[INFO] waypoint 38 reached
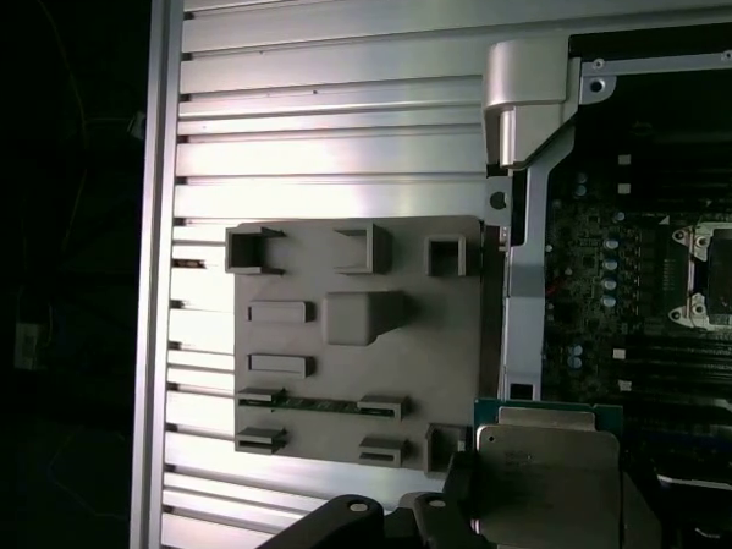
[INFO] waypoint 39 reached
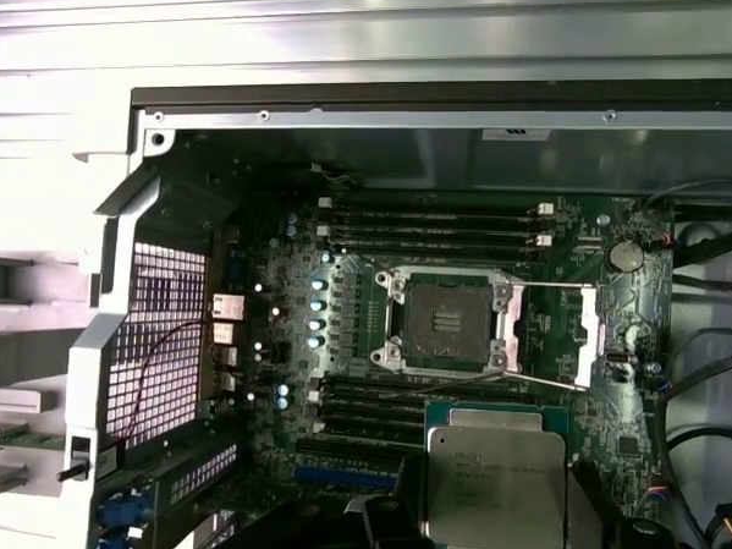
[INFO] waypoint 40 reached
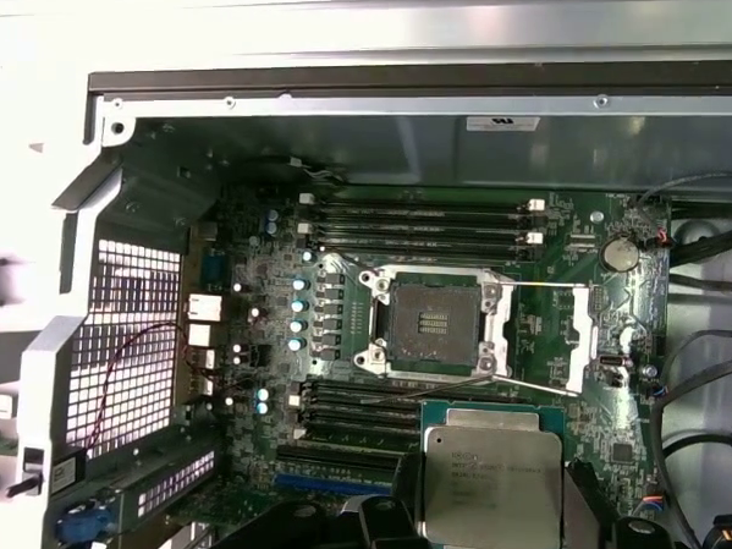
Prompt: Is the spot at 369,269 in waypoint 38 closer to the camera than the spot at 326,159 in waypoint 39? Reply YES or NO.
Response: NO.

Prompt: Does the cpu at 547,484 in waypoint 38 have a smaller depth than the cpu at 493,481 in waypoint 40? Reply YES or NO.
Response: YES.

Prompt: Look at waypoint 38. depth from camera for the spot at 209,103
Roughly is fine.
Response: About 37 cm.

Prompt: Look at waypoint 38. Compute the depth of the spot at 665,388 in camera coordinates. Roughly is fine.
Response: About 28 cm.

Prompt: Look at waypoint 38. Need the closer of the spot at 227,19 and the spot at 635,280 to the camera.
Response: The spot at 635,280.

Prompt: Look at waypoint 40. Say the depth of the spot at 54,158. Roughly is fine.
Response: About 18 cm.

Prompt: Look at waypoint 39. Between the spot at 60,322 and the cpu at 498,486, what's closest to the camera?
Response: The cpu at 498,486.

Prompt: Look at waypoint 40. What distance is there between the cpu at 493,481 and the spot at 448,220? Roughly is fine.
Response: About 15 cm.

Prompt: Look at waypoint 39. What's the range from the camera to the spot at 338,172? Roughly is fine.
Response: About 26 cm.

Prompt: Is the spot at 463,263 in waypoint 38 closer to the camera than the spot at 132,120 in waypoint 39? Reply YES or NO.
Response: NO.

